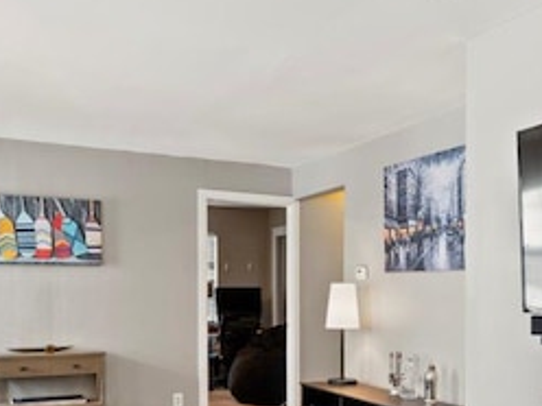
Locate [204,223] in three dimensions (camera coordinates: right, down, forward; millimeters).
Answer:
(-581, 207, 5834)

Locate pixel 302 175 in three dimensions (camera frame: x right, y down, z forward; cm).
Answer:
(29, -22, 613)

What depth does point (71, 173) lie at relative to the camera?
5.38m

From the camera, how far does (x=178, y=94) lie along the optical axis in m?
4.16

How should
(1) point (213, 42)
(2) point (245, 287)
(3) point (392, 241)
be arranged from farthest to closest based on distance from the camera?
1. (2) point (245, 287)
2. (3) point (392, 241)
3. (1) point (213, 42)

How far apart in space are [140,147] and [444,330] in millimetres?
2847

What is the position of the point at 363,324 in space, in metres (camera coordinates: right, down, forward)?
(0.73, 0.96, 5.08)

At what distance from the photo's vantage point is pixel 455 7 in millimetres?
2938

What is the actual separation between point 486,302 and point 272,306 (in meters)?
5.89

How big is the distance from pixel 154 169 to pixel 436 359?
2835mm

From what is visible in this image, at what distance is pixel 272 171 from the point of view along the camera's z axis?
243 inches

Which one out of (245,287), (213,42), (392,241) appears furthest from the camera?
(245,287)

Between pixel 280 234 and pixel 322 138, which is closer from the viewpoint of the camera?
pixel 322 138

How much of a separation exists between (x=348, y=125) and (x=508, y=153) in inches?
76.4

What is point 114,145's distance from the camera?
5.46m

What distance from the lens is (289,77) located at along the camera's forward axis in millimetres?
3839

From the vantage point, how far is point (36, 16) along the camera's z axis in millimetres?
3068

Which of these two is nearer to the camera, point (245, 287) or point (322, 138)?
point (322, 138)

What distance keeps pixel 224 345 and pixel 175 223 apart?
3.04 meters

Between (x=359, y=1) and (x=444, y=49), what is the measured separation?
2.28 feet

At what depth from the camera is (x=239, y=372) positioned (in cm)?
703

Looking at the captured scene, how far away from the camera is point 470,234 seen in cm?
314
